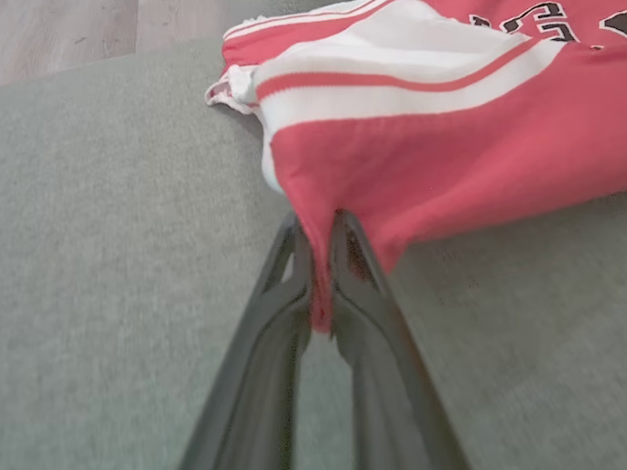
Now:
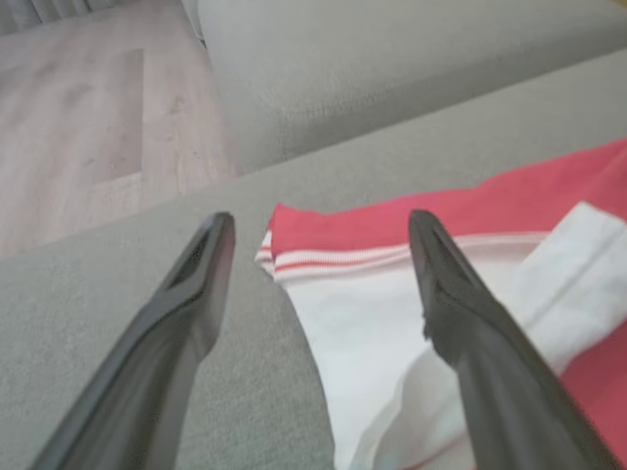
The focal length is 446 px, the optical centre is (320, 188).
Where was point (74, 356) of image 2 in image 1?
[57, 159]
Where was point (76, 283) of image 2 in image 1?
[62, 101]
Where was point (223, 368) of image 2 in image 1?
[208, 173]
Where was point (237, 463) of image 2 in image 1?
[216, 246]
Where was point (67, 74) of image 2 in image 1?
out of view
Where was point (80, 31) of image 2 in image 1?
out of view
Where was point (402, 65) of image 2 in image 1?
out of view
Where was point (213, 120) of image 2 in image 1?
[213, 9]
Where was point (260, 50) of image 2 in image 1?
out of view
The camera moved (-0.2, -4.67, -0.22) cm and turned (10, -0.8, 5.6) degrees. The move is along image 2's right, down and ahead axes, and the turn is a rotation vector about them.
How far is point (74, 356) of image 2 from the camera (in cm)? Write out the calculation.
Match in image 1: (57, 159)
Lens distortion: small
Without the rotation = (57, 159) rotated by (-10, 0.8, -5.6) degrees = (65, 263)
Disparity in y = 263 − 356 = -93 px
Pixels from centre = 263 − 188 = 75 px
Depth = (focal length × move down − pixels from centre × move ahead) ÷ disparity = (446 × (-4.67) − 75 × (-0.22)) ÷ (-93) = (-2082.82 − (-16.5)) ÷ (-93) = -2066.32 ÷ (-93) = 22.2 cm
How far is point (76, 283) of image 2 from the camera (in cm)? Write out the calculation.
Match in image 1: (62, 101)
Lens distortion: small
Without the rotation = (62, 101) rotated by (-10, 0.8, -5.6) degrees = (70, 205)
Disparity in y = 205 − 283 = -78 px
Pixels from centre = 205 − 188 = 17 px
Depth = (focal length × move down − pixels from centre × move ahead) ÷ disparity = (446 × (-4.67) − 17 × (-0.22)) ÷ (-78) = (-2082.82 − (-3.74)) ÷ (-78) = -2079.08 ÷ (-78) = 26.7 cm
